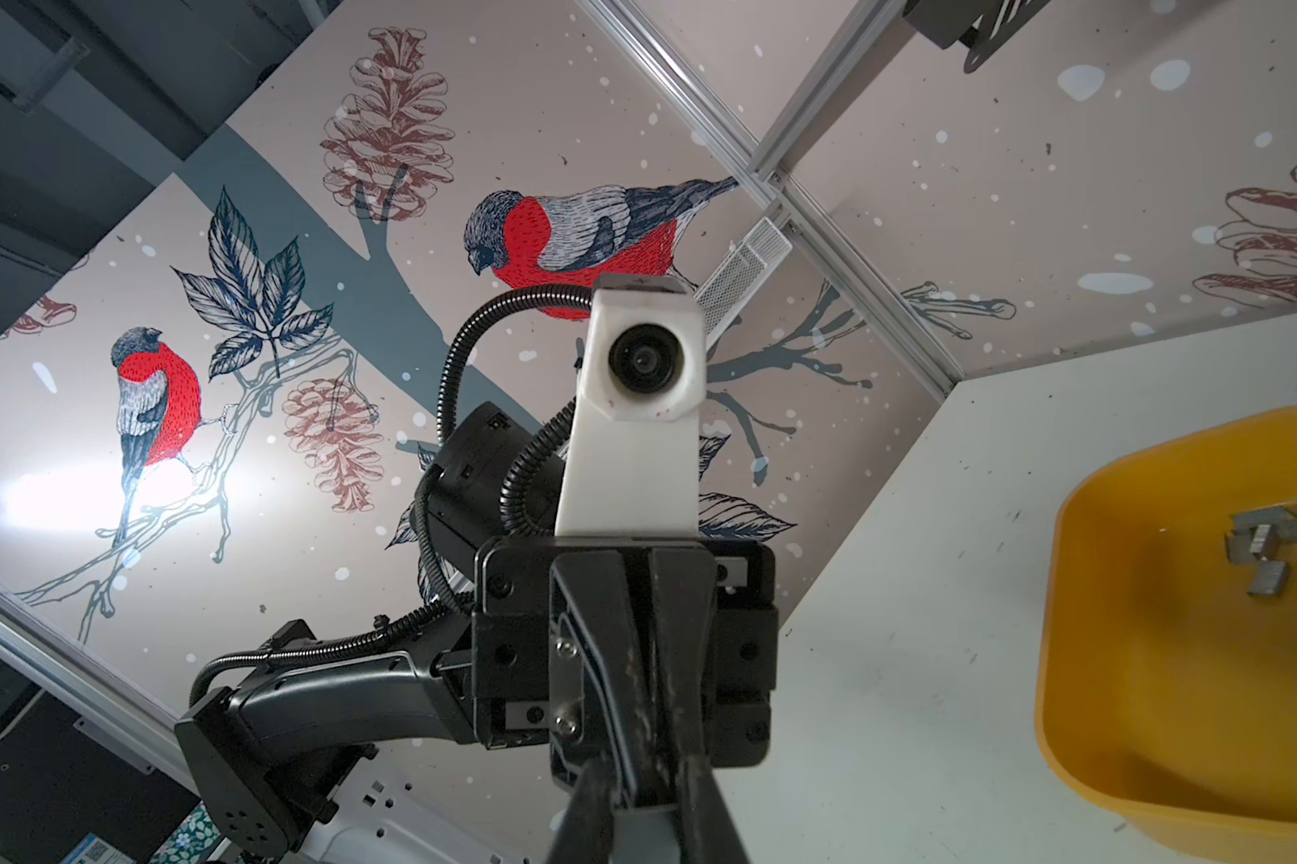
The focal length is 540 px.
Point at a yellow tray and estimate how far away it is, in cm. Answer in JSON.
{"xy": [1212, 753], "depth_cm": 30.2}
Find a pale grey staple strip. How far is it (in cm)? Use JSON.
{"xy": [640, 837], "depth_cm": 9.1}
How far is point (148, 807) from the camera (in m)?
0.702
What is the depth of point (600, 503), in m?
0.167
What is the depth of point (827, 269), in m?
0.824
